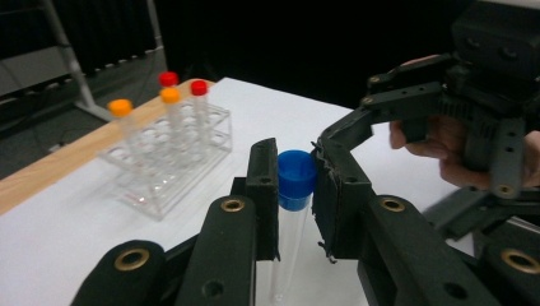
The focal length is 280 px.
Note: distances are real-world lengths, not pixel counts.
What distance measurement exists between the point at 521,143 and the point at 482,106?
0.034 m

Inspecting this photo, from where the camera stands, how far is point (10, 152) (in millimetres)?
1382

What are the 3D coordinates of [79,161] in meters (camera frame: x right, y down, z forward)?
(-0.301, 0.012, 0.433)

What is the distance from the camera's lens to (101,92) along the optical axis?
6.284 feet

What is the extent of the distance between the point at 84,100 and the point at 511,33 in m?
1.970

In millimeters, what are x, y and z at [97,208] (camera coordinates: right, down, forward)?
(-213, 68, 339)

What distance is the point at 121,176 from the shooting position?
1.108 ft

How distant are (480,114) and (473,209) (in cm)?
6.8

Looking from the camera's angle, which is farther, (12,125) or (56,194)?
(12,125)

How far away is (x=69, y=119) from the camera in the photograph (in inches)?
64.24

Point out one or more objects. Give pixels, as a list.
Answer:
- blue-capped test tube (289, 235)
- blue cap (296, 177)

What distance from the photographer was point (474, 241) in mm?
314

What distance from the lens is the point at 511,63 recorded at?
150 mm

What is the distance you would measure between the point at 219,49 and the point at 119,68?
4.396 ft

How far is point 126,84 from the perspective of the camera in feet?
6.628

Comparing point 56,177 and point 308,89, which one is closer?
point 56,177

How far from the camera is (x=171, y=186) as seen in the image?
0.357 meters

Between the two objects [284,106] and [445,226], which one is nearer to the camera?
[445,226]
